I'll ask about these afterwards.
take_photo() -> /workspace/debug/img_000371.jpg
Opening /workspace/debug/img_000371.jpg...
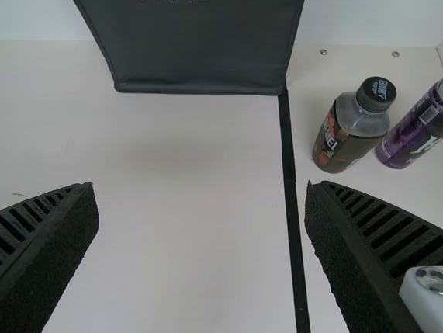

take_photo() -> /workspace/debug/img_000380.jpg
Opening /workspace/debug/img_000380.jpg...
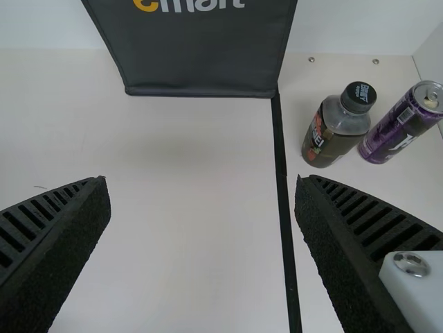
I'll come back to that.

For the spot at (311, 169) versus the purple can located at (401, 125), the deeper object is the spot at (311, 169).
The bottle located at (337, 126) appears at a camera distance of 37 centimetres.
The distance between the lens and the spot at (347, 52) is 60 centimetres.
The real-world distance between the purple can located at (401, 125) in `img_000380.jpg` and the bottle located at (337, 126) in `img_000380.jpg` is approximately 10 centimetres.
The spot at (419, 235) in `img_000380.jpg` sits 7 centimetres from the camera.
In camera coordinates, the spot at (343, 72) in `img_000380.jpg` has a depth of 58 centimetres.
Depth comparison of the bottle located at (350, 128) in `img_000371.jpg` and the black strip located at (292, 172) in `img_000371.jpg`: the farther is the black strip.
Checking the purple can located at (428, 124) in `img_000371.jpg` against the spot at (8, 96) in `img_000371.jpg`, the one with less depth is the purple can located at (428, 124) in `img_000371.jpg`.
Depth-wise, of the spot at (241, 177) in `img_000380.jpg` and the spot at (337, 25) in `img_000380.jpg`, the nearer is the spot at (241, 177) in `img_000380.jpg`.
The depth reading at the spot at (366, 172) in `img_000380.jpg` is 48 centimetres.
